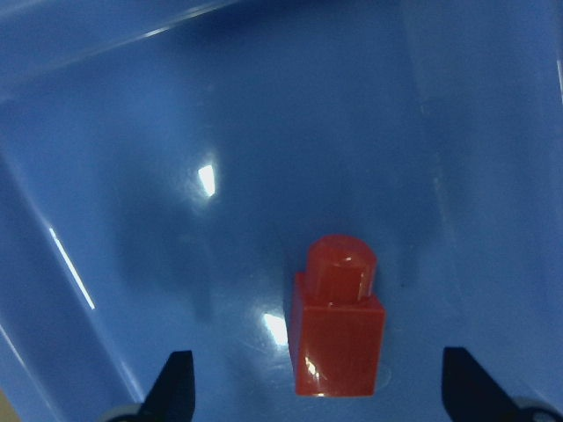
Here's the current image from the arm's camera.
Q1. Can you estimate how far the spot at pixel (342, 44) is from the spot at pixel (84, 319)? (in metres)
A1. About 0.153 m apart.

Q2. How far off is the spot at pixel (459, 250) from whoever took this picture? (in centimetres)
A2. Approximately 18.4 cm.

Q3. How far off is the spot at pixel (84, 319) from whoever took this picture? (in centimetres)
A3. It's roughly 17.1 cm from the lens.

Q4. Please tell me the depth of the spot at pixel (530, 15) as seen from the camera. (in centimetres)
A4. It's roughly 15.9 cm from the lens.

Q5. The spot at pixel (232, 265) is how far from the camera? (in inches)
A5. That's 7.0 in.

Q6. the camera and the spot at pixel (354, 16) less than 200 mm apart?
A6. Yes

